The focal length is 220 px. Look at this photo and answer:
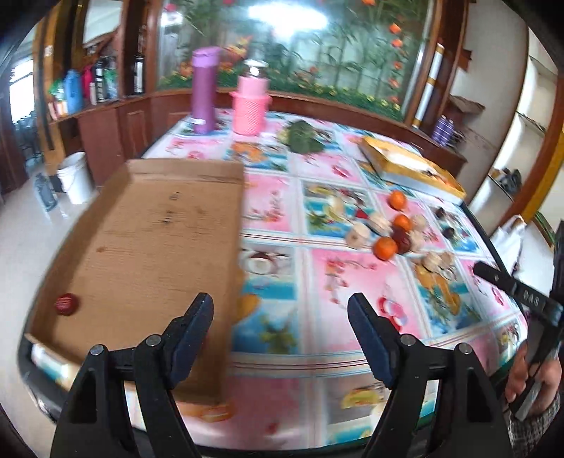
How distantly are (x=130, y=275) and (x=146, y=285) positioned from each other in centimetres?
2.5

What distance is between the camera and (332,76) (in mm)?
1092

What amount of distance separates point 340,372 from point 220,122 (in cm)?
61.7

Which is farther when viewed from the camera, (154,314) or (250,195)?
(250,195)

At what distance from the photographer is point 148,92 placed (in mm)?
1000

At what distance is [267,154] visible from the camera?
0.415 metres

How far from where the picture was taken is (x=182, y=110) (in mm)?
1114

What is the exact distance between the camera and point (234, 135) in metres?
0.469

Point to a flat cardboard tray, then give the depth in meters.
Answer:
(158, 229), 0.235 meters

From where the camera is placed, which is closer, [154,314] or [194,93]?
[154,314]

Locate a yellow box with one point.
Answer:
[412,169]

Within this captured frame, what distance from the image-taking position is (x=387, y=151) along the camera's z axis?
20.35 inches

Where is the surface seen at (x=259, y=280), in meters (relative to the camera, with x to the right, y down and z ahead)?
(-0.021, 0.044, 0.216)

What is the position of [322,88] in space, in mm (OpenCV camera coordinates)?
(266, -954, 1135)

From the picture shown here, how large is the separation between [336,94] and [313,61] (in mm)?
271

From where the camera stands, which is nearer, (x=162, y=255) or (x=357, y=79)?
(x=162, y=255)

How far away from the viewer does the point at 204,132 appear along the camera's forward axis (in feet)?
1.518

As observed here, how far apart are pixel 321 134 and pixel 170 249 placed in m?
0.503

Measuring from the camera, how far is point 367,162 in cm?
48.4
